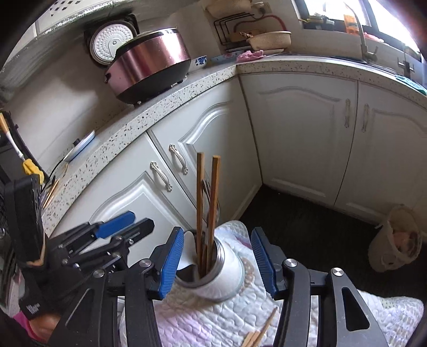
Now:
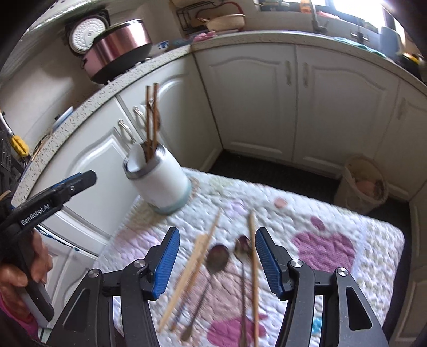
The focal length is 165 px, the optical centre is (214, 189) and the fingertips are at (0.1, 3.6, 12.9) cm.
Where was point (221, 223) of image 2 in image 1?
[275, 321]
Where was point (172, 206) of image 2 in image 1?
[222, 297]
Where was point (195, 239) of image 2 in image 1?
[245, 333]
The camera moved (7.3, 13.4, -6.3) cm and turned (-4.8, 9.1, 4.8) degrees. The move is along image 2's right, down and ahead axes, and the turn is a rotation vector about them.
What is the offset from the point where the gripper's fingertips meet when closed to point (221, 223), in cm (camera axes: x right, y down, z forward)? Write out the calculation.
In image 1: (275, 321)
Lens distortion: too large to triangulate
Estimated depth ~ 29.1 cm
Right of the camera ~ 1.1 cm
Down from the camera ~ 6.1 cm
From the fingertips = (right, down, depth) - fingertips = (1.1, 6.1, 29.1) - (0.1, 3.6, 12.9) = (1.0, 2.5, 16.2) cm
Would the fingertips close on that exact spot? no
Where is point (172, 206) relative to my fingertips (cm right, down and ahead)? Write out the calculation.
In image 1: (222, 297)
Lens distortion: too large to triangulate
Estimated depth ~ 32.0 cm
Right of the camera ~ -8.5 cm
Down from the camera ~ 3.3 cm
From the fingertips = (right, down, depth) - fingertips = (-8.5, 3.3, 32.0) - (0.1, 3.6, 12.9) = (-8.6, -0.3, 19.1) cm
Would the fingertips close on that exact spot? no
